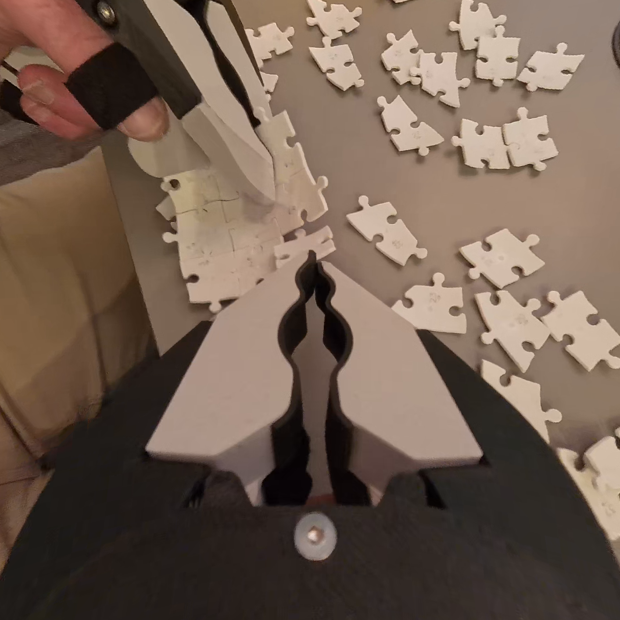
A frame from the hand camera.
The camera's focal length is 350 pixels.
Say the depth of the surface at column 42, row 199. Roughly is fine.
27 cm
Of the surface at column 186, row 62 and the surface at column 299, row 334, which is a longer way from the camera?
The surface at column 186, row 62
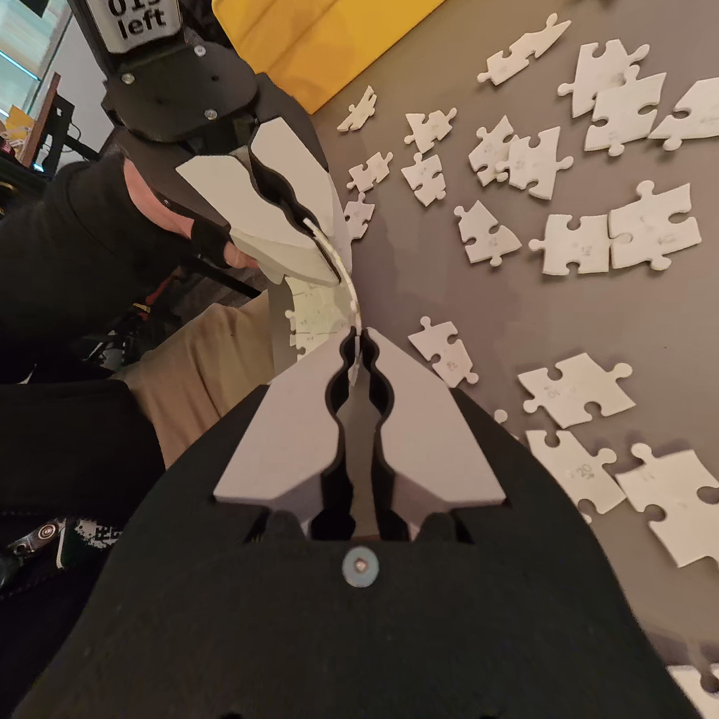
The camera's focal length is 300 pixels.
Say the depth of the surface at column 642, row 382. Roughly is fine.
12 cm
Of the surface at column 401, row 175 and the surface at column 255, row 202, which is a longer way from the camera?
The surface at column 401, row 175
